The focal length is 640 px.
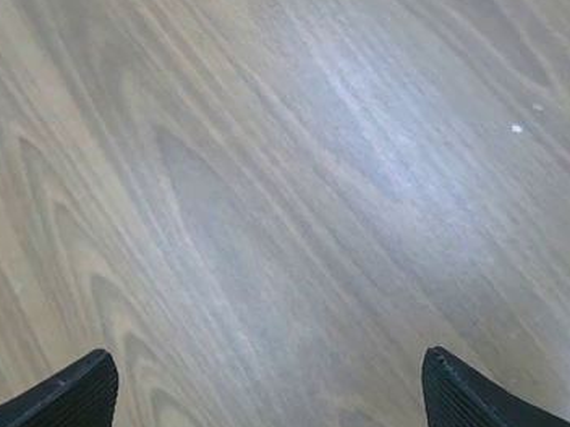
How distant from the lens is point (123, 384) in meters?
0.286

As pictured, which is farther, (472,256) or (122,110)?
(122,110)

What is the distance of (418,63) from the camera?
0.896 feet

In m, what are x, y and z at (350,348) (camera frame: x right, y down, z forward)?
(0.027, 0.055, 0.254)

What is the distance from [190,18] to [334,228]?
13.1cm

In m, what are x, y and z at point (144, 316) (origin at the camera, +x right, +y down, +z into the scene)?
(-0.064, 0.048, 0.291)

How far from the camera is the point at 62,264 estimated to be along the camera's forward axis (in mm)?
314

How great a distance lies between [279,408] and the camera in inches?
10.18

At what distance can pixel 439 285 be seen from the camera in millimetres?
248

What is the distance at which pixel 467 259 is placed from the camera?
247 mm

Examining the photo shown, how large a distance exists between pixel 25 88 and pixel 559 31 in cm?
26.4

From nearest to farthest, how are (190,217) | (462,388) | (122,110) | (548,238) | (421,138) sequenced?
(462,388), (548,238), (421,138), (190,217), (122,110)

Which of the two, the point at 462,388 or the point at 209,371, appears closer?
the point at 462,388

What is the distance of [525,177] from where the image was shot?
0.247m

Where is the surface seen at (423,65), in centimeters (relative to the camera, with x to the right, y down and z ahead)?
(5.8, -6.1, 27.2)

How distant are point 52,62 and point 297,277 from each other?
0.601 feet

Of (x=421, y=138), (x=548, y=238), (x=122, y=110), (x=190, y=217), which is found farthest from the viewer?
(x=122, y=110)

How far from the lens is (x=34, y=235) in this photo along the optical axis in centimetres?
32.4

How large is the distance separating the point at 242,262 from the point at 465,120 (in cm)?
11.1

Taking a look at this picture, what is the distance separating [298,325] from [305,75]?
11.1 cm

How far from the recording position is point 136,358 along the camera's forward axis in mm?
287

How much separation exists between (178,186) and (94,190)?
0.155 ft

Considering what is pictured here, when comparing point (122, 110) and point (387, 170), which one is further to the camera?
point (122, 110)
